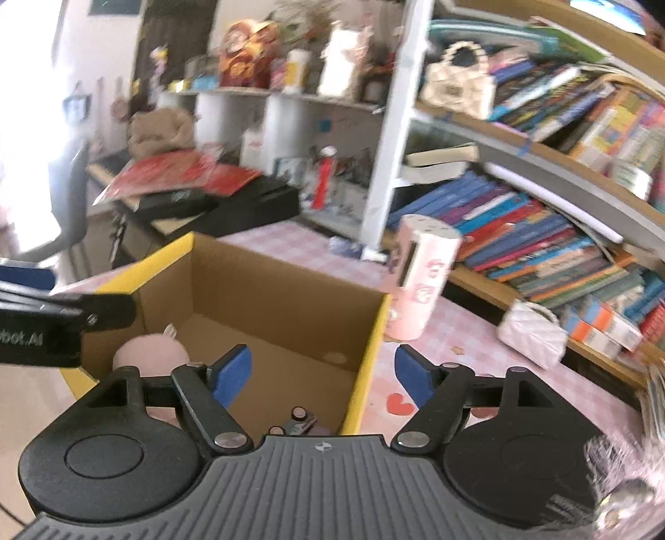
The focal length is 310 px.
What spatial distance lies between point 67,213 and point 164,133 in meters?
0.606

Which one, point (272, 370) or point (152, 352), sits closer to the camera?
point (152, 352)

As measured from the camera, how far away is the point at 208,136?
1.039 m

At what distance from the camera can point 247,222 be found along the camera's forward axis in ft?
2.156

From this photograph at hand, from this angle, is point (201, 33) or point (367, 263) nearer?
point (367, 263)

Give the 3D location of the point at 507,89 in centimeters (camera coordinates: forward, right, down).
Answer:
(41.2, 33.7, -33.9)

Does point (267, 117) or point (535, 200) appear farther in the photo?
point (267, 117)

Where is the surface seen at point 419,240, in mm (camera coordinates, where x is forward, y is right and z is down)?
(349, 114, -42)

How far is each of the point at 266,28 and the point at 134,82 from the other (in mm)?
1815

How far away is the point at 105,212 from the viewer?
2.126 metres

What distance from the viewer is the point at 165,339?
0.258m

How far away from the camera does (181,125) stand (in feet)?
3.093

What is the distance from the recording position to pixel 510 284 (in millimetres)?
552

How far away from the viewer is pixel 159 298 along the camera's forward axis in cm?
30.8

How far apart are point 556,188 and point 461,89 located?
0.283 meters

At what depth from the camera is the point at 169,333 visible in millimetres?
288

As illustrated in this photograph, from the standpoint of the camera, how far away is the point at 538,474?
0.125 ft

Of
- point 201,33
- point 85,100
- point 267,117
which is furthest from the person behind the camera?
point 85,100

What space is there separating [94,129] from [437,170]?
8.071 ft

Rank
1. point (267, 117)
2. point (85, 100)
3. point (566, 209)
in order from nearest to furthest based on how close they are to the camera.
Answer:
point (566, 209) → point (267, 117) → point (85, 100)

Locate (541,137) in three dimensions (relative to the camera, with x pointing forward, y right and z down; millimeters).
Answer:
(415, 397, -251)

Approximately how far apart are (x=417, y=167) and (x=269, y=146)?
17.99 inches

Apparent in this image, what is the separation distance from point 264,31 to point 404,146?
58.6 cm
